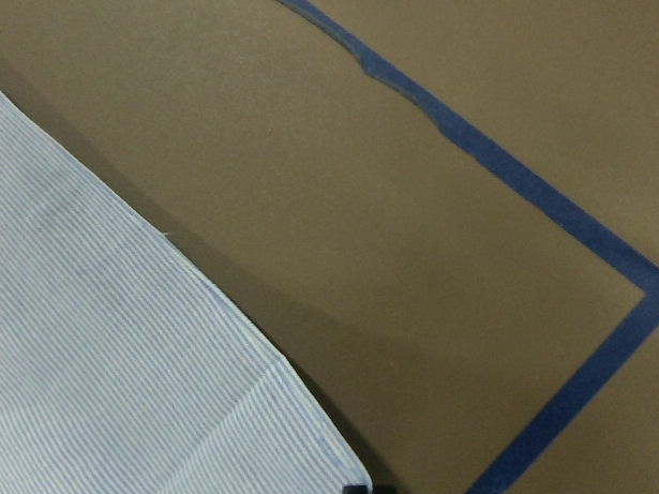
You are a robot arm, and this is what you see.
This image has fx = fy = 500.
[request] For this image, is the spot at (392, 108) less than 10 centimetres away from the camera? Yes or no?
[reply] No.
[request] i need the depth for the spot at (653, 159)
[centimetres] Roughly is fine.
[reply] Its depth is about 18 centimetres.
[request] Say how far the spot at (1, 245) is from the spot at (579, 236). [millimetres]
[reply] Roughly 251 millimetres.
